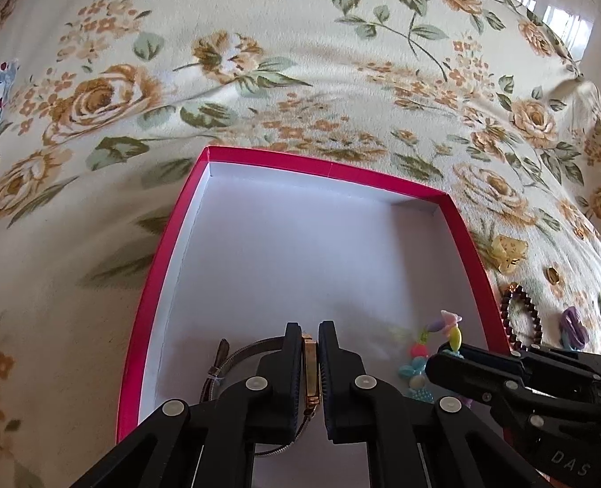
delta depth pixel 504,148 vs pixel 123,327? Tell me briefly. Answer: Pixel 504,148 is 26.5 cm farther back.
Straight-line distance, pixel 123,327 to pixel 412,103? Tell me briefly. Answer: It comes to 47.2 cm.
Relative to pixel 457,411, how far back does pixel 423,230 sit? Tell me briefly. Answer: By about 16.0 cm.
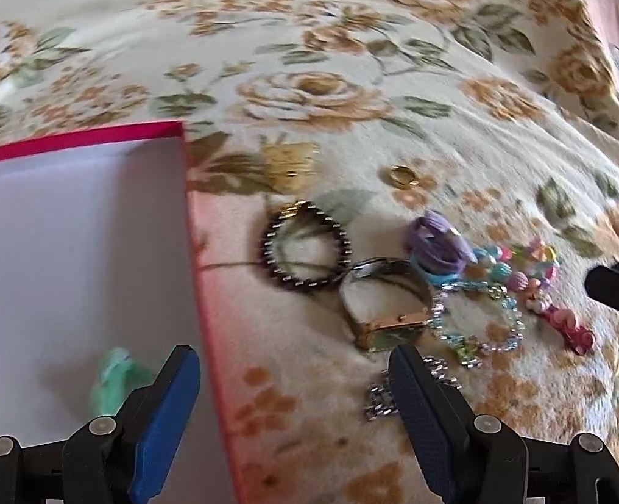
Straight-line distance, pixel 479,107 to pixel 320,66? Tell me briefly. Answer: It comes to 19.5 cm.
Relative to pixel 329,460, how far back does pixel 368,203 sit? Tell me briefly. Answer: By about 11.3 cm.
